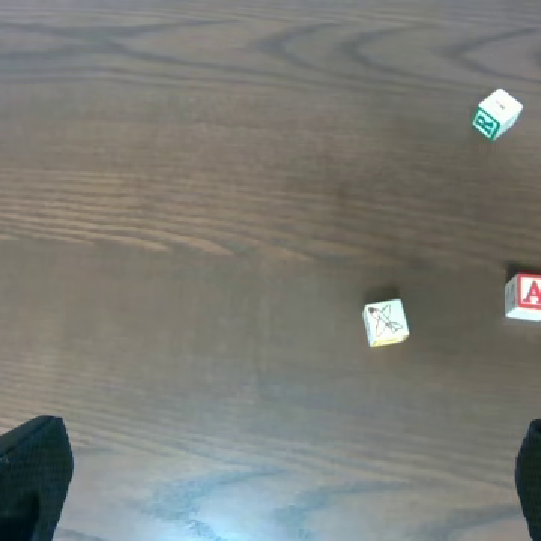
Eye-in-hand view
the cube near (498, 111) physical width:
0.04 m
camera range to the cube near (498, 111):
0.45 m
